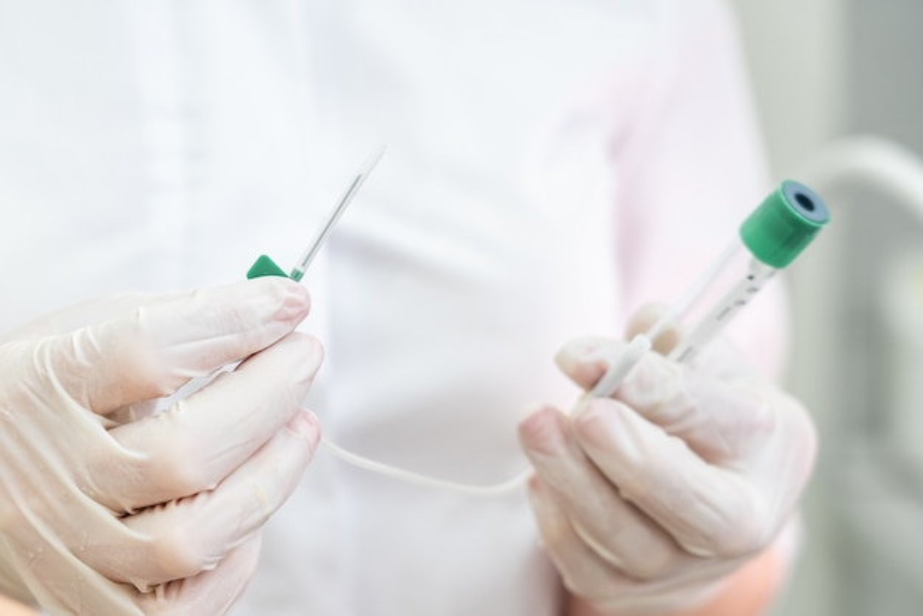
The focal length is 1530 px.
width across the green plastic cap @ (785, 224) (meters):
0.018
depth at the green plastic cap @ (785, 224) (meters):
0.436
